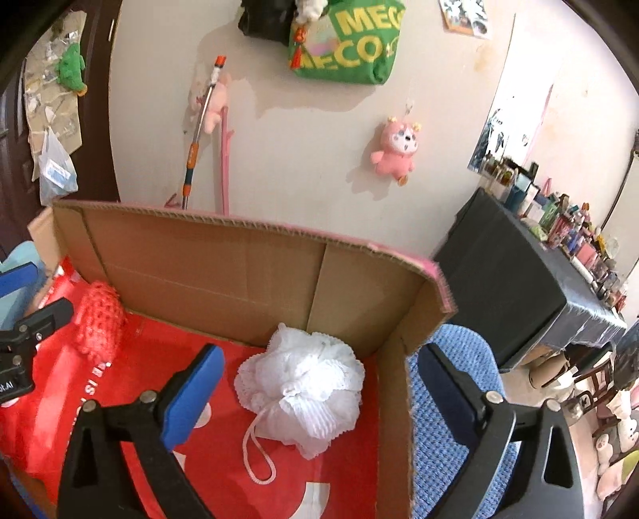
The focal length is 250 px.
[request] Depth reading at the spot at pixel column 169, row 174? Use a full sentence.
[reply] The depth of the spot at pixel column 169, row 174 is 92.9 cm.
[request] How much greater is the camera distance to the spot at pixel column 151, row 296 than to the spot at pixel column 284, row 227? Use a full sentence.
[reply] The depth of the spot at pixel column 151, row 296 exceeds that of the spot at pixel column 284, row 227 by 5.7 cm.
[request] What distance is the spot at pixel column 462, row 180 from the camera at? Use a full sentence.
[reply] From where the picture was taken, the spot at pixel column 462, row 180 is about 85.8 cm away.
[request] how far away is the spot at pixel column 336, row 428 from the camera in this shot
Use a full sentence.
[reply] The spot at pixel column 336, row 428 lies at roughly 13.8 cm from the camera.
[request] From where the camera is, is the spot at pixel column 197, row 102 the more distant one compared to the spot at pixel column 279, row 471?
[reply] Yep.
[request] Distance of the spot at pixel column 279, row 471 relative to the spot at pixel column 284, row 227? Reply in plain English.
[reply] Straight-line distance, the spot at pixel column 284, row 227 to the spot at pixel column 279, row 471: 17.9 cm.
